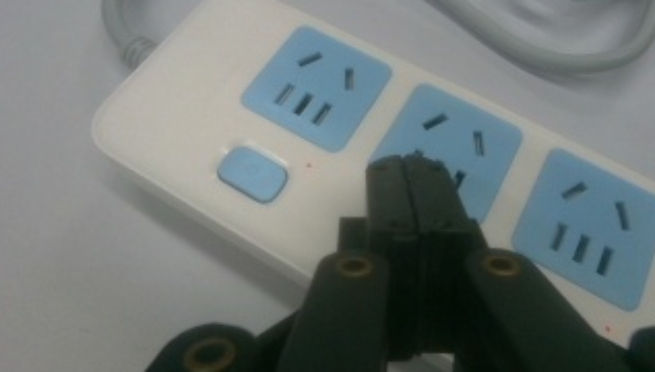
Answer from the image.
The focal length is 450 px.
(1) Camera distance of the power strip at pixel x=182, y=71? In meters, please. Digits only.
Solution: 0.137
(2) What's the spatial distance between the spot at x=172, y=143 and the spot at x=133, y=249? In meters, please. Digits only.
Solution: 0.041
